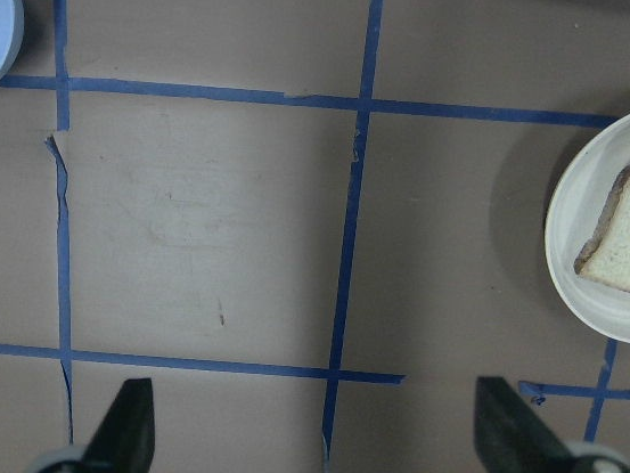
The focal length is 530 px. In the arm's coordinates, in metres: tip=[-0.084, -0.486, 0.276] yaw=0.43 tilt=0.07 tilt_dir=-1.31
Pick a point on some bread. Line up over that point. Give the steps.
Bread: at (603, 259)
Where the gripper would land: (289, 209)
Gap right in the picture: about 0.248 m
Gap up in the picture: about -0.041 m
Picture right, in the arm's axes = (cos(yaw), sin(yaw)) = (cos(0.43), sin(0.43)) = (0.909, 0.417)
Picture up, in the arm's axes = (-sin(yaw), cos(yaw)) = (-0.417, 0.909)
Move = gap right * picture right + gap up * picture up = 0.248 * (0.909, 0.417) + (-0.041) * (-0.417, 0.909) = (0.243, 0.066) m
New position = tip + move = (-0.084, -0.486) + (0.243, 0.066) = (0.159, -0.420) m
Distance to move = sqrt(0.243^2 + 0.066^2) = 0.252 m
Lined up already (within 0.02 m)? 0.252 >= 0.02, so no
